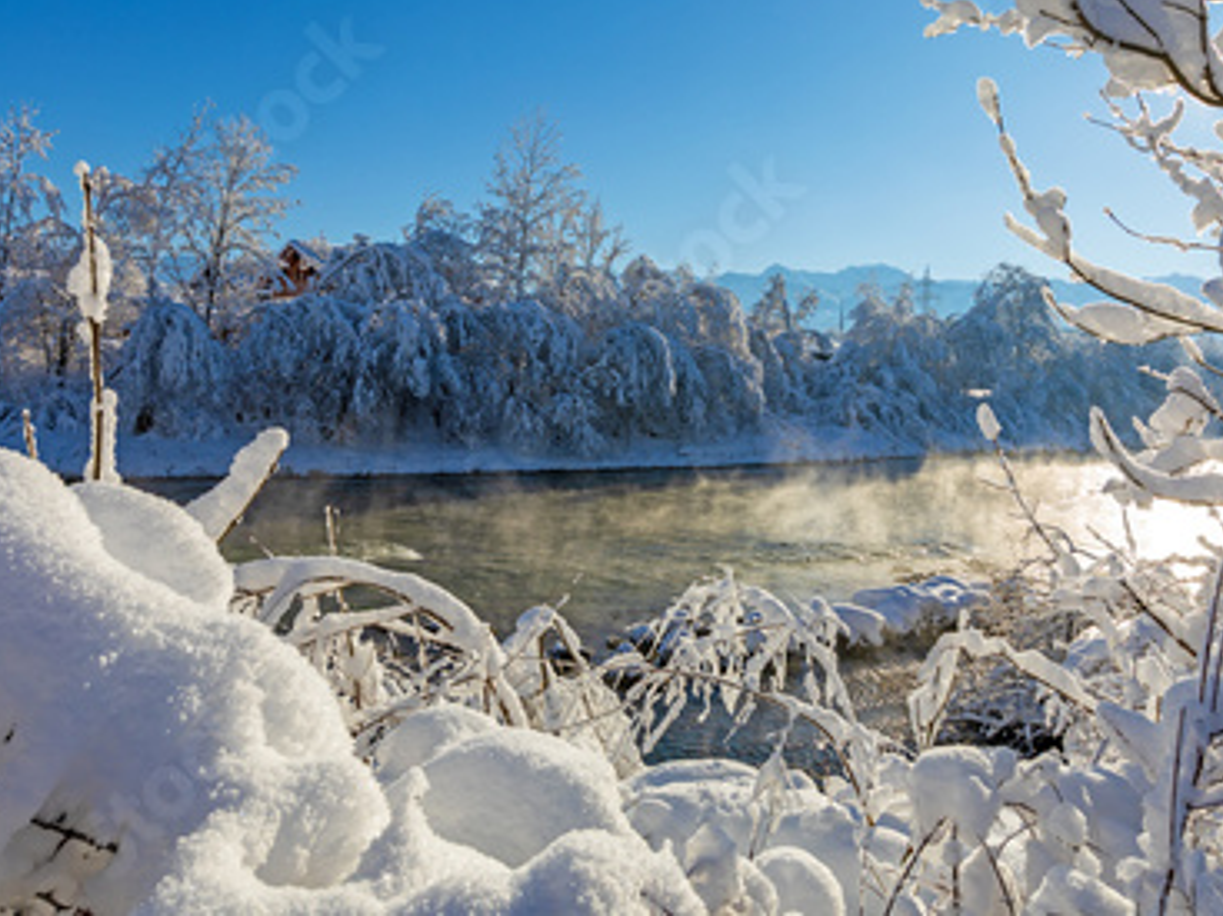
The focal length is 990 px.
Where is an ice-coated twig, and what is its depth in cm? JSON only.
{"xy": [94, 318], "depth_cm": 155.9}
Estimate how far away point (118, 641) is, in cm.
123.2
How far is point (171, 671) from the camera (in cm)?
122.6
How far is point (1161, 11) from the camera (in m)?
1.544
